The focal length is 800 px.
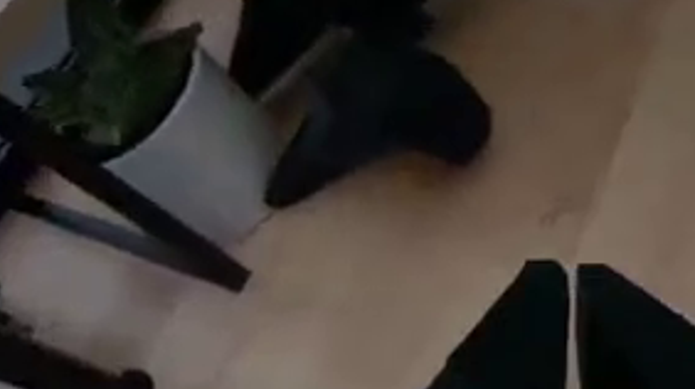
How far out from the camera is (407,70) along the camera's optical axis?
0.975 feet

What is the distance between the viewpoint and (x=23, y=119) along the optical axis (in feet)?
0.938

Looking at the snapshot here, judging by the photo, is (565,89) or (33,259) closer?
(565,89)

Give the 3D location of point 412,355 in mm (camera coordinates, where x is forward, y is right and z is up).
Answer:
(303, 26, -60)

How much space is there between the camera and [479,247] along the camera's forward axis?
311 mm

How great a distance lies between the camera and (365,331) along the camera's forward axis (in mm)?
320

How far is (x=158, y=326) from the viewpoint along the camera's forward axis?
1.260 ft

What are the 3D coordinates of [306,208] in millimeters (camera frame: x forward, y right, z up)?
(373, -17, -6)

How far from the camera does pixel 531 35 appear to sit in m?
0.355

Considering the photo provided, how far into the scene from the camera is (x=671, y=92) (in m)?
0.299

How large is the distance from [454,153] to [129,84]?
0.446 feet

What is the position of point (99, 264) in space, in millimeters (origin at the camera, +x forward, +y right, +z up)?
(431, -122, -35)

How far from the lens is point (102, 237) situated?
1.428ft

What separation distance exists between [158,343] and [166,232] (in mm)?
61

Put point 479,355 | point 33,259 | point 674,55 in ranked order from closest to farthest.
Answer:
1. point 479,355
2. point 674,55
3. point 33,259

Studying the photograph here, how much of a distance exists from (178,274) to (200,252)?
0.147 ft

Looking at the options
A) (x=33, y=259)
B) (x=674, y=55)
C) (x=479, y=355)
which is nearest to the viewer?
(x=479, y=355)

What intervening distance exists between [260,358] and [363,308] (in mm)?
49

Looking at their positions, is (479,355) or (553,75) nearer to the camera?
(479,355)

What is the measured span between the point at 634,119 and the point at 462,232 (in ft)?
0.271

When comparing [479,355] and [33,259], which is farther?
[33,259]

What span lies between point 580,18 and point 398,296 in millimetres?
148

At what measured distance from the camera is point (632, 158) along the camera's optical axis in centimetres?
29.3
